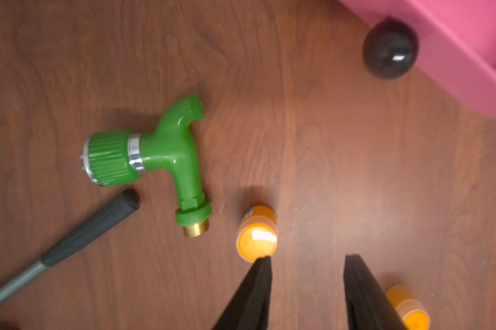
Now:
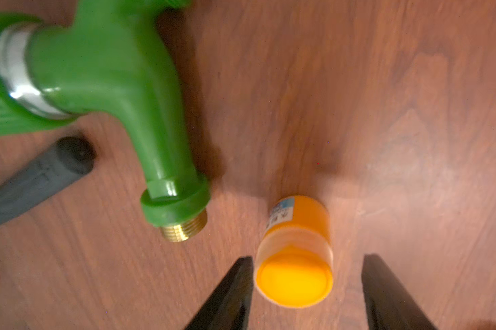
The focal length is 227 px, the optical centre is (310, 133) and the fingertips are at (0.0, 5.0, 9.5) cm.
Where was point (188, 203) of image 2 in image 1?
[203, 210]
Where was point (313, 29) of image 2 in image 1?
[259, 121]
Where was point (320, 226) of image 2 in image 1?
[270, 216]
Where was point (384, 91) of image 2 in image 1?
[294, 143]
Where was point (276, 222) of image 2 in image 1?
[246, 217]
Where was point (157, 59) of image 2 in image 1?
[191, 141]
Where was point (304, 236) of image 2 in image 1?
[262, 219]
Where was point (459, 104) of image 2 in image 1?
[329, 145]
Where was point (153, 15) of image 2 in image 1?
[190, 124]
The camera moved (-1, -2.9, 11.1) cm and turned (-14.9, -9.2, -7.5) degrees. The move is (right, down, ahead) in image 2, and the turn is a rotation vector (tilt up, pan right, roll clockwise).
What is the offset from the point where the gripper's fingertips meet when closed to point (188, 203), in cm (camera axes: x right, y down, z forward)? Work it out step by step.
Same point in image 1: (203, 210)
Lens distortion: small
With the camera's turn undone = (203, 210) rotated by (14.9, 9.2, 7.5) degrees = (244, 135)
Shift in y = 135 − 203 = -68 px
Pixels from centre = 135 − 133 = 2 px
Depth = (focal length × move down − pixels from centre × move ahead) / shift = (227 × (-2.9) − 2 × 11.1) / (-68) = (-658.3 − 22.2) / (-68) = -680.5 / (-68) = 10.0 cm
Right of the camera ≈ -5.4 cm
Down from the camera ≈ 2.9 cm
From the fingertips = (right, down, depth) − fingertips = (-5.4, 2.9, 10.0) − (0.0, 5.0, 9.5) = (-5.4, -2.1, 0.5) cm
Is that point where the fingertips would close? no
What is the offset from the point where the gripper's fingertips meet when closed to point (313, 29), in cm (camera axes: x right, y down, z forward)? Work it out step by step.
Same point in image 1: (259, 121)
Lens distortion: small, but non-square pixels can throw off triangulation
Estimated depth ≈ 8.9 cm
Right of the camera ≈ 0.1 cm
Down from the camera ≈ -3.8 cm
From the fingertips = (right, down, depth) − fingertips = (0.1, -3.8, 8.9) − (0.0, 5.0, 9.5) = (0.1, -8.8, -0.6) cm
Is that point where the fingertips would close? no
